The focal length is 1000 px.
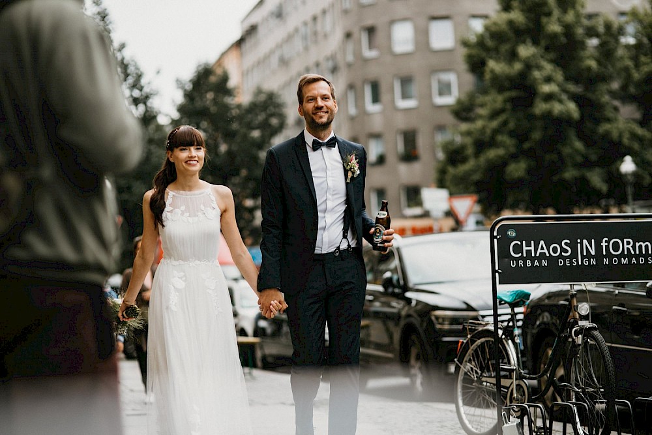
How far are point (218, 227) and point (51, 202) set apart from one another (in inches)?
154

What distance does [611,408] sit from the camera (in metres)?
5.80

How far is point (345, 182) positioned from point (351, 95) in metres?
53.9

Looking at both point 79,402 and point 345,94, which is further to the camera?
point 345,94

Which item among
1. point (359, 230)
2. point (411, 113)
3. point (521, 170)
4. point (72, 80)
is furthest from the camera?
point (411, 113)

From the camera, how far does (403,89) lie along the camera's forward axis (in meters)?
57.7

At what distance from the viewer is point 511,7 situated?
42.9 meters

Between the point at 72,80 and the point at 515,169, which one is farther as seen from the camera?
the point at 515,169

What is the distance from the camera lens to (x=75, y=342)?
7.12 feet

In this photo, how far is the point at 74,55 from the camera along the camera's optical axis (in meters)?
1.98

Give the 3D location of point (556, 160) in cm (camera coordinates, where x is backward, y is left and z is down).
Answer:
(-4075, -941, -234)

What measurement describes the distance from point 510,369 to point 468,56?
127 ft

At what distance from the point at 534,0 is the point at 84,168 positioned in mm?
41658

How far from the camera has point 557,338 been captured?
6.39 meters

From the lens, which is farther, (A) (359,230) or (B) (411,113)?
(B) (411,113)

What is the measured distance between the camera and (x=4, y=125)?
2068 millimetres

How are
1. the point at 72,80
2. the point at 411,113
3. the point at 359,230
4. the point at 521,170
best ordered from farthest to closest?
the point at 411,113 > the point at 521,170 > the point at 359,230 > the point at 72,80

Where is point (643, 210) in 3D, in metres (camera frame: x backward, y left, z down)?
(-36.72, -11.67, -0.24)

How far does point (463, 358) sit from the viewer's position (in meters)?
7.26

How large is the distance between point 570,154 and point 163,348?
3591cm

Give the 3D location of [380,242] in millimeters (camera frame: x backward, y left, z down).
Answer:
(-5684, -310, 145)

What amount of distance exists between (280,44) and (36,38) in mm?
73669

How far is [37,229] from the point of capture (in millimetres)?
2074
